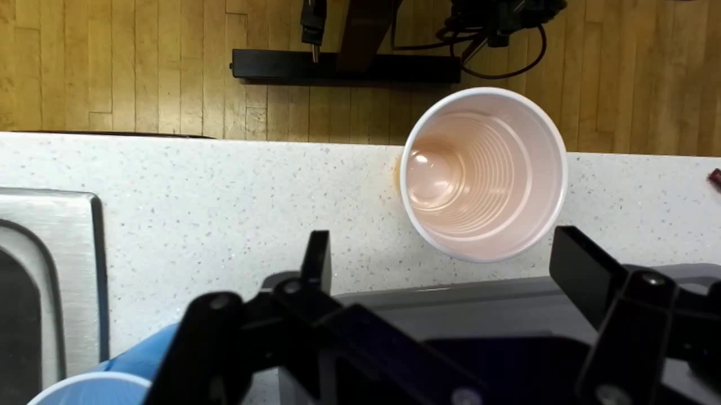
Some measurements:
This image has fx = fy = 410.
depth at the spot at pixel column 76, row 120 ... 1116 mm
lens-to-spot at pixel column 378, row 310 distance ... 342 mm
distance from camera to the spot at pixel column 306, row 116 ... 1163 mm
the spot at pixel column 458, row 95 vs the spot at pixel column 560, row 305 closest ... the spot at pixel column 458, row 95
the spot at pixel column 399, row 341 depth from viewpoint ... 87 mm
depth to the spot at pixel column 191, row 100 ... 1139 mm
